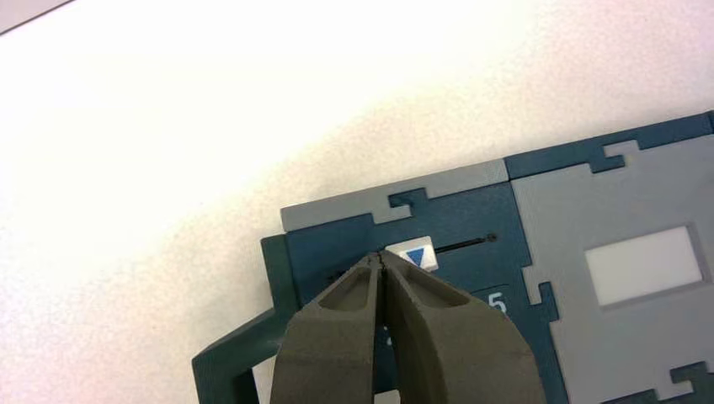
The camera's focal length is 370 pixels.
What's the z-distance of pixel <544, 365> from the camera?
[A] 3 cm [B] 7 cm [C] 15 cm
[C] 15 cm
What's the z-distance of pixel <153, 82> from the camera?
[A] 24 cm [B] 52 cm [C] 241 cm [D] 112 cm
[A] 24 cm
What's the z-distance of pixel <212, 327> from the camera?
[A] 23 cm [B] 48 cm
[A] 23 cm
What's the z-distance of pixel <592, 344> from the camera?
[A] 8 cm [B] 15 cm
[B] 15 cm
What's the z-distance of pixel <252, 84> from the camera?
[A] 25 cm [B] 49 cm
[A] 25 cm
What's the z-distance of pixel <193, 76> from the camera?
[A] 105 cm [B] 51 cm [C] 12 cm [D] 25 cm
[D] 25 cm
